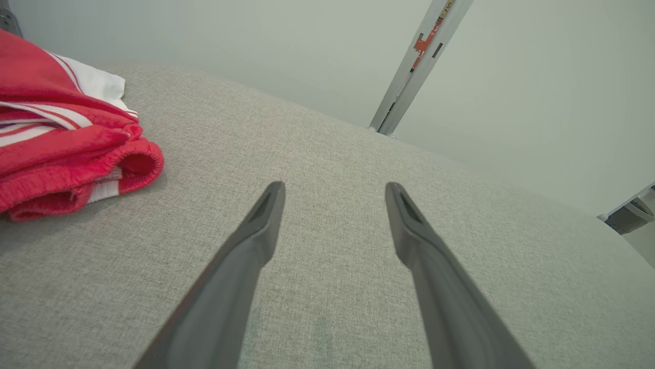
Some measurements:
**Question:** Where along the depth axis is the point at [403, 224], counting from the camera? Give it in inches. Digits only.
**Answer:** 3

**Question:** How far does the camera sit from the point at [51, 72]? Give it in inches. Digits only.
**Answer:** 7

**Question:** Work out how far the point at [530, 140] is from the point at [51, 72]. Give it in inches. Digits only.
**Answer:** 38

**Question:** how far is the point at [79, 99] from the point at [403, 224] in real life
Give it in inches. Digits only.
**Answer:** 10

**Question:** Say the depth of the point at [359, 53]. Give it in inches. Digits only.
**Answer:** 24

